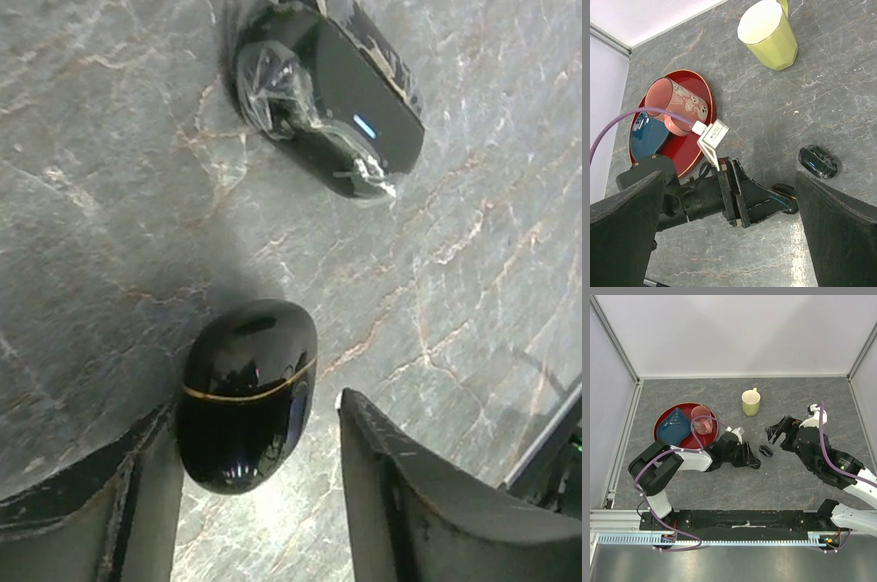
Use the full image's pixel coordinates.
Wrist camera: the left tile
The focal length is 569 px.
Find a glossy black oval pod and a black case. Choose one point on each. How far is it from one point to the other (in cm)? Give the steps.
Glossy black oval pod: pixel (245, 391), depth ≈ 12.9 cm
Black case: pixel (328, 88), depth ≈ 13.0 cm
Gap in the image plane ≈ 7.2 cm
Depth gap = 13.0 - 12.9 = 0.1 cm
Straight-line distance = √(gap in the image plane² + depth gap²) = √(7.2² + 0.1²) = 7.2 cm
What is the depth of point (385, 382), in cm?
22.6
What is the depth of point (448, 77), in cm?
20.4
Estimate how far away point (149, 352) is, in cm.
14.3
